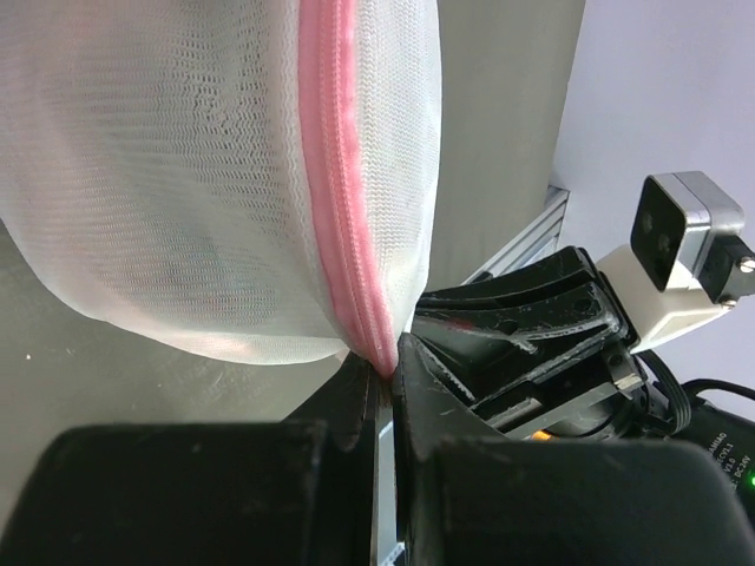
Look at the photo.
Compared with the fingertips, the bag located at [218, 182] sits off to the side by 1.6 inches left.
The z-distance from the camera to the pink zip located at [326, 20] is 3.5 inches.
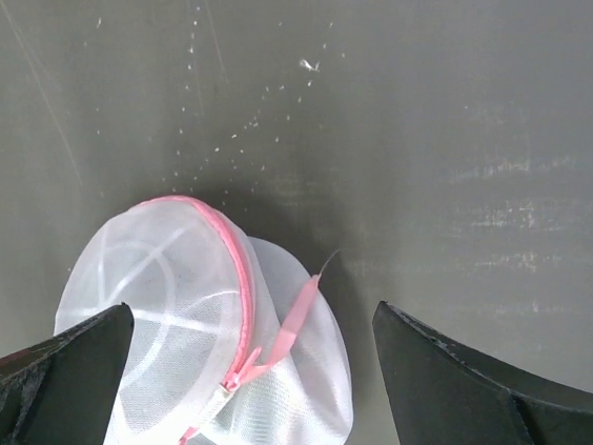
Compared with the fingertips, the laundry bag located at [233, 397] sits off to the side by 0.5 inches left.
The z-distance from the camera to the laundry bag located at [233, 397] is 8.7 inches.
